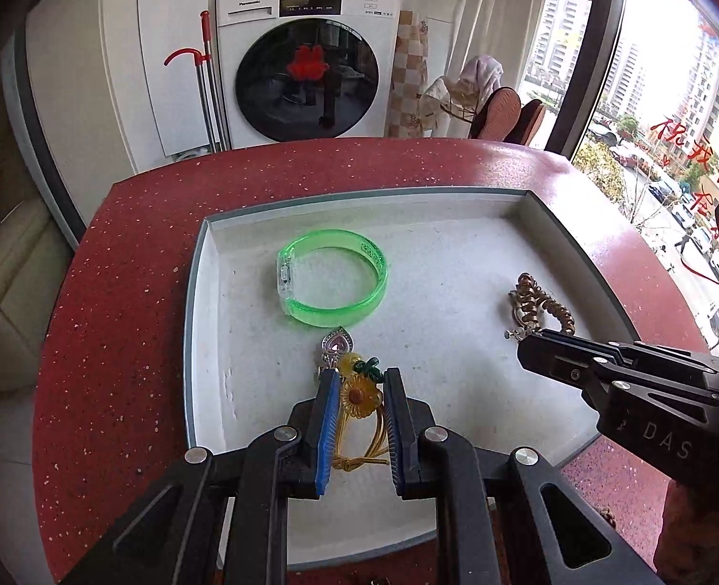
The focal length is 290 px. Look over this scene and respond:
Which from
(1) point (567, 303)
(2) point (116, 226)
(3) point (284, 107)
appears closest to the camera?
(1) point (567, 303)

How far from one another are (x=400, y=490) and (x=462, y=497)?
0.061 ft

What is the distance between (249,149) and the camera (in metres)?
0.324

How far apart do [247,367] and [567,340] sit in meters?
0.178

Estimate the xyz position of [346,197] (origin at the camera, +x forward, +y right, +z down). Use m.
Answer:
(0.209, -0.010, -0.070)

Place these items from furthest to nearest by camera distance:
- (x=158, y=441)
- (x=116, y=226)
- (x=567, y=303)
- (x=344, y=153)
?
(x=344, y=153)
(x=116, y=226)
(x=567, y=303)
(x=158, y=441)

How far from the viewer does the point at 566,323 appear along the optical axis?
0.544 feet

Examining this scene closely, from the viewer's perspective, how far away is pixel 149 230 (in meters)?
0.230

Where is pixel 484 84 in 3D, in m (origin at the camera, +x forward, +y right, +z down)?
(0.687, 0.383, -0.649)

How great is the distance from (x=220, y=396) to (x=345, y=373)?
0.076 meters

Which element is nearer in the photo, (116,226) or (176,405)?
(176,405)

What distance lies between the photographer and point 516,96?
0.587 metres

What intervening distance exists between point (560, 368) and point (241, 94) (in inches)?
43.06

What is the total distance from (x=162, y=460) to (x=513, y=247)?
309mm

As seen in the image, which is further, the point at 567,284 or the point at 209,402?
the point at 567,284

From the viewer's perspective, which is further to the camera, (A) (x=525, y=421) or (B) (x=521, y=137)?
(B) (x=521, y=137)

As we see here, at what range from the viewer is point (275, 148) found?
326mm

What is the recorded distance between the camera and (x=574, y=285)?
0.209m

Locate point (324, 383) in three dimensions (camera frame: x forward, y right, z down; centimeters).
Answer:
(10.7, -1.3, 3.4)

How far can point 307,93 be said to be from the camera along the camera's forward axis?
84.8 centimetres

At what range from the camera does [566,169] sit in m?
0.391

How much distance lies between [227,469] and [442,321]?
0.499 feet

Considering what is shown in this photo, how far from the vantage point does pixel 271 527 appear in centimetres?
4.5
